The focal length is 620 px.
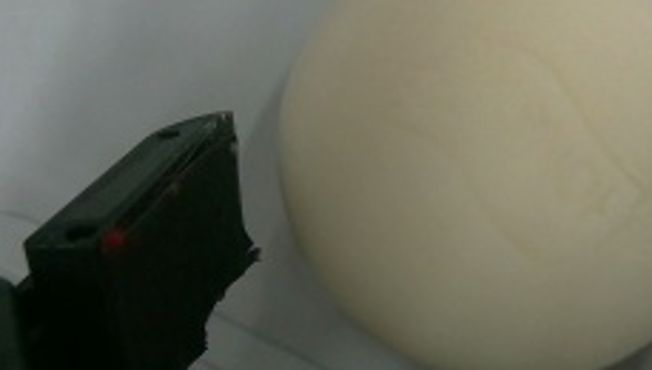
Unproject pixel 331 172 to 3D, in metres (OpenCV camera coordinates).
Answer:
(0.001, -0.002, 0.087)

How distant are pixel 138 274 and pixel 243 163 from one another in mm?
57

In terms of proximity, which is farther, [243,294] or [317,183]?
[243,294]

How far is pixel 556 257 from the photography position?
78 millimetres

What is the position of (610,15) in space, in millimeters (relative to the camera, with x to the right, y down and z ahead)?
(38, -23, 77)

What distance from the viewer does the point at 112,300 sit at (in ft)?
0.228

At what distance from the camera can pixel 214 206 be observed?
90mm

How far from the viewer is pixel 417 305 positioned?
84 mm

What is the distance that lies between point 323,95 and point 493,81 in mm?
23

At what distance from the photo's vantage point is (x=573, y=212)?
0.077 metres

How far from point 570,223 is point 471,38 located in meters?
0.028

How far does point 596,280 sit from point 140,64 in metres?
0.098

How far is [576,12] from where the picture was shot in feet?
0.253

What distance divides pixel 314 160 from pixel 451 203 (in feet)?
0.067

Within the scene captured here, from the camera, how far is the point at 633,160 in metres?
0.076

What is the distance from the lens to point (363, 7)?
0.252 feet

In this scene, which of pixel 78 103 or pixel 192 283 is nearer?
pixel 192 283

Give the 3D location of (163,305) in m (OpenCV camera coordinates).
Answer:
(-0.018, 0.014, 0.078)

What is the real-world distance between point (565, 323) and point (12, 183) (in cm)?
11.4

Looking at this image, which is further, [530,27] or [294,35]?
[294,35]

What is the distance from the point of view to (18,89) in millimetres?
139
